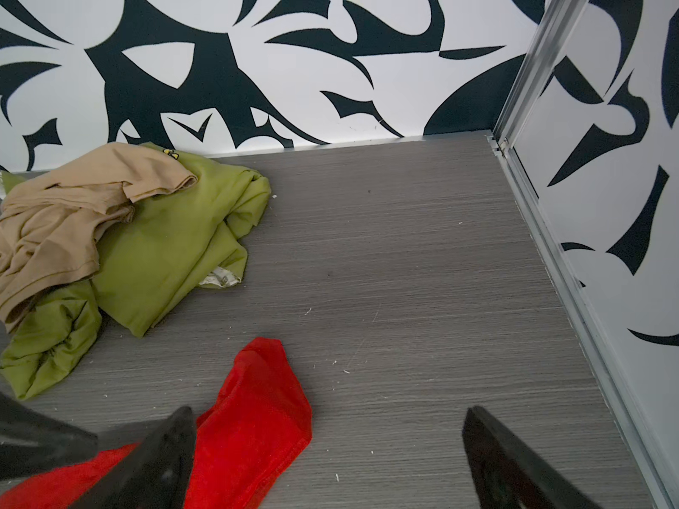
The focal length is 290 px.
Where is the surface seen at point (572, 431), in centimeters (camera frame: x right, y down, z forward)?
(24.6, 17.5, 30.6)

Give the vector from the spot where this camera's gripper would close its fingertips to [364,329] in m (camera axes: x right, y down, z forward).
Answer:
(0.036, 0.041, 0.276)

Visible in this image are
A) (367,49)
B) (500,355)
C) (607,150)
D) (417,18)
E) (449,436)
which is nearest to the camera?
(449,436)

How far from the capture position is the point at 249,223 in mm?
454

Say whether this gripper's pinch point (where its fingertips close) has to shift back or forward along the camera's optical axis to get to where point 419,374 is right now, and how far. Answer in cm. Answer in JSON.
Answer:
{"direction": "forward", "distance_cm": 24.6}

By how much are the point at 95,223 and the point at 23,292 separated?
0.11 meters

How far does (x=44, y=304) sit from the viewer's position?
1.165ft

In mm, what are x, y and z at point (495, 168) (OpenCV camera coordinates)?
(270, -139, 501)

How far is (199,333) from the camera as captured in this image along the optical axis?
0.38m

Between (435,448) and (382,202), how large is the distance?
32.6 cm

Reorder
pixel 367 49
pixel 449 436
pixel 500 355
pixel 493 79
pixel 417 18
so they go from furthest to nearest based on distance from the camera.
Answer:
pixel 493 79
pixel 367 49
pixel 417 18
pixel 500 355
pixel 449 436

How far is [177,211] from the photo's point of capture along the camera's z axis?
430 mm

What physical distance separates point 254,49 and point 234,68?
4.7cm

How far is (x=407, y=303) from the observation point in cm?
38.5

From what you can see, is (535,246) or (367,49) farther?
(367,49)

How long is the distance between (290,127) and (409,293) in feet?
1.22

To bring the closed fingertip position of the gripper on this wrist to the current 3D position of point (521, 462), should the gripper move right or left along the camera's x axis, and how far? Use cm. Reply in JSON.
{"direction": "right", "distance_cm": 4.9}

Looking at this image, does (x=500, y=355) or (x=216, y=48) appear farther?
(x=216, y=48)

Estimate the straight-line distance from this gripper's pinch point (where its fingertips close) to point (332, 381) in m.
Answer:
0.26

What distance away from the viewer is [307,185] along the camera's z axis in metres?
0.50

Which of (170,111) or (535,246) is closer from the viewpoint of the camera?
(535,246)

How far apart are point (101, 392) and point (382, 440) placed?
34.8 centimetres

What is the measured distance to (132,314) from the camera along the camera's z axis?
0.37 metres

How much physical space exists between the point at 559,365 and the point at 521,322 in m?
0.06

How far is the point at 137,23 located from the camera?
414 mm

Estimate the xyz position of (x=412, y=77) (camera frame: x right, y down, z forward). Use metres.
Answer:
(0.123, -0.279, 0.486)

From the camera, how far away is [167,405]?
0.34m
